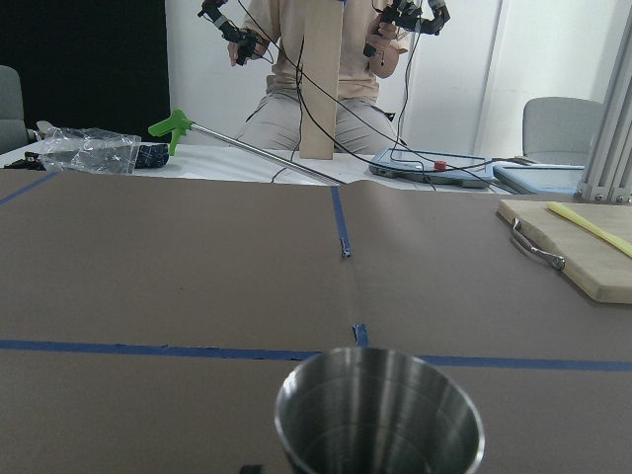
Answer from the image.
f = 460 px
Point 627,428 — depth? 265 millimeters
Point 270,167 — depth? 1154 millimeters
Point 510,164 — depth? 1306 millimeters
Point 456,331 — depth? 348 millimeters
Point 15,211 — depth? 516 millimeters
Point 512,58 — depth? 2455 millimeters
